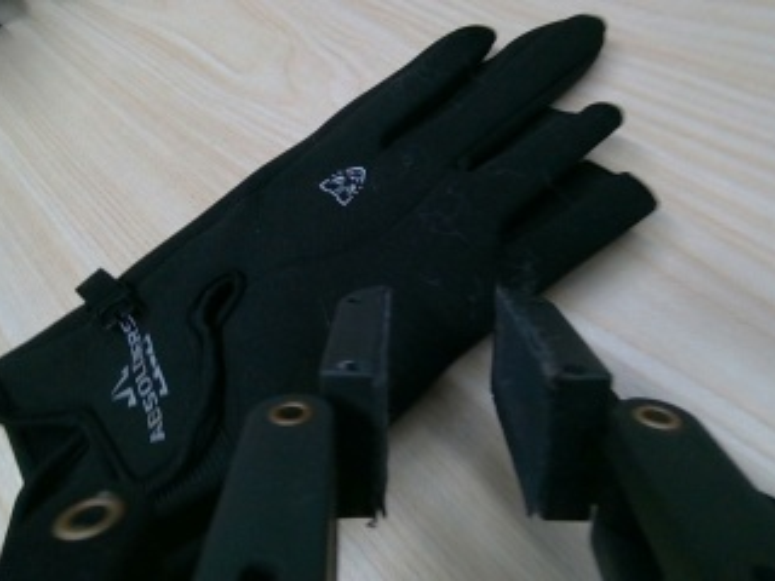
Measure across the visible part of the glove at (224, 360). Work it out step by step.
Physical size ≈ 18.4 cm
Endpoints: (13, 518), (558, 112)
Size in pixels = √((558 − 13)² + (518 − 112)²) = 680 px
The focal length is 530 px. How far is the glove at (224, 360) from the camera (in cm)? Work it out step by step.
Depth = focal length × physical size / size in pixels = 530 × 18.4 / 680 = 14.3 cm
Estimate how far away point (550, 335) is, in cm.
7.8
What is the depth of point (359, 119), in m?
0.175
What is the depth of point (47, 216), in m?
0.193
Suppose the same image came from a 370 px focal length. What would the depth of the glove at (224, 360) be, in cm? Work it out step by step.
Depth = focal length × physical size / size in pixels = 370 × 18.4 / 680 = 10.0 cm
